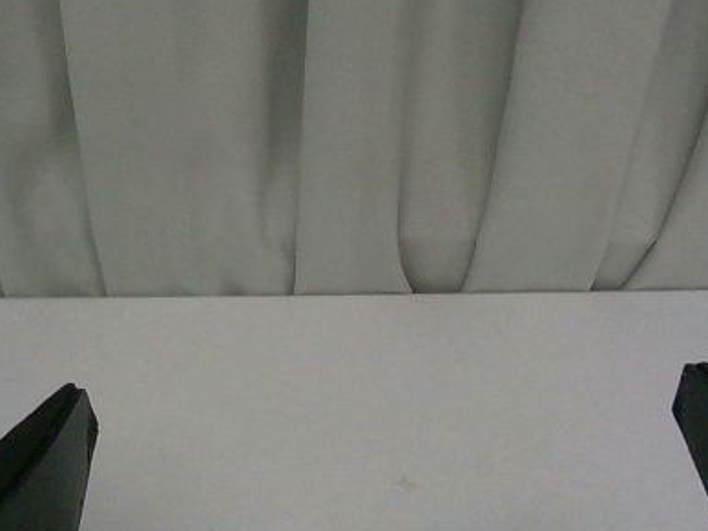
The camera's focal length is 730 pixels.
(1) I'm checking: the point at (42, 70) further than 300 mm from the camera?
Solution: yes
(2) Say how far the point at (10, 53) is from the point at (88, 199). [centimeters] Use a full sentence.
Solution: As the crow flies, the point at (10, 53) to the point at (88, 199) is 10 cm.
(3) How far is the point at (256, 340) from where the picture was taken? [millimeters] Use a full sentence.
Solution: The distance from the camera to the point at (256, 340) is 499 mm.
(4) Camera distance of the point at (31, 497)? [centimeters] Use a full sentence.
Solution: The point at (31, 497) appears at a camera distance of 8 cm.
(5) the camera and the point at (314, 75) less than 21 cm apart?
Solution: no
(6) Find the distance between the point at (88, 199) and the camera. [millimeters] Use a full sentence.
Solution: The point at (88, 199) lies at roughly 469 mm from the camera.
